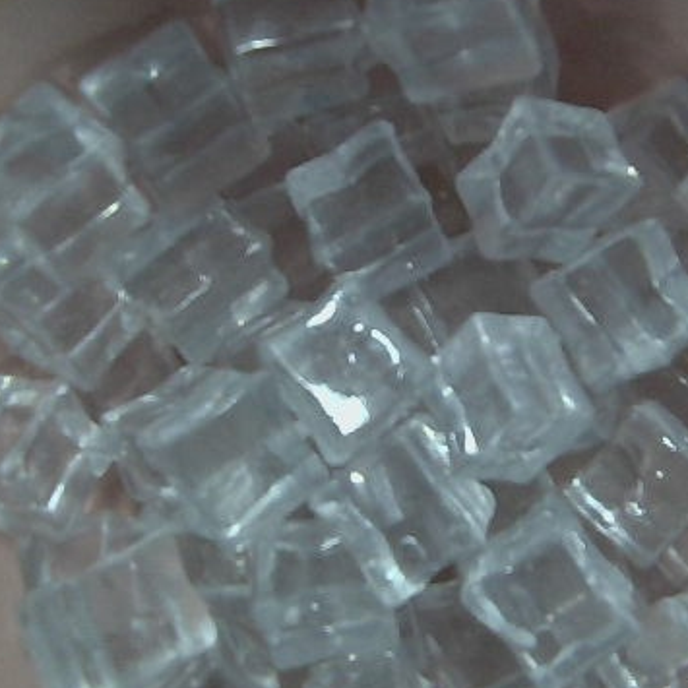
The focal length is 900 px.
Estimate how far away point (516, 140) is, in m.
0.16
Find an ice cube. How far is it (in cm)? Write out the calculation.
Location: (553, 175)
Edge pixels: (479, 247), (605, 116)
Size in the image = sqrt((605 - 479)^2 + (247 - 116)^2) = 182 px
True size: about 3.2 cm
Depth = focal length * true size / size in the image = 900 * 3.2 / 182 = 15.8 cm
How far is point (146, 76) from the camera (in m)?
0.15
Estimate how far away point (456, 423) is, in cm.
16.1
